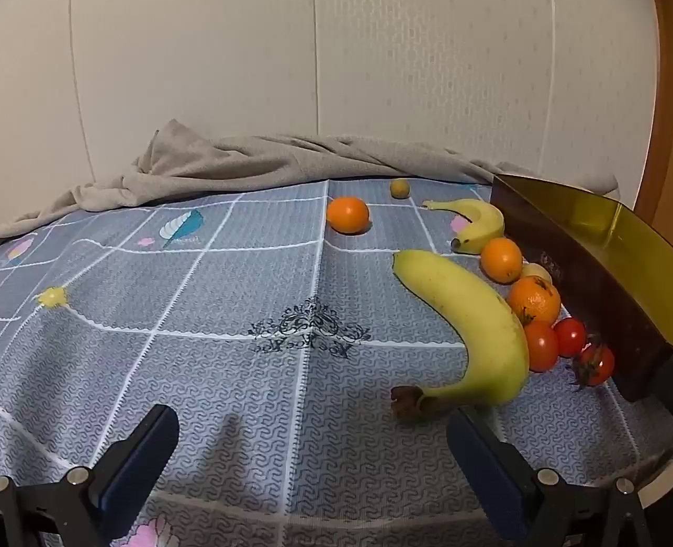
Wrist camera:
Between the point at 268,523 and the point at 392,64, the object deeper in the scene is the point at 392,64.
The point at 439,405 appears at a camera distance of 5.4 in.
Measured from the camera, the point at 154,110 is 15.5 in away.
The distance from the camera to the point at 169,428 comes out to 3.5 in.
The distance of the point at 154,110 from the point at 518,282 is about 20.4 in.
From the point at 588,293 to the point at 439,405 it is 6.5 in.
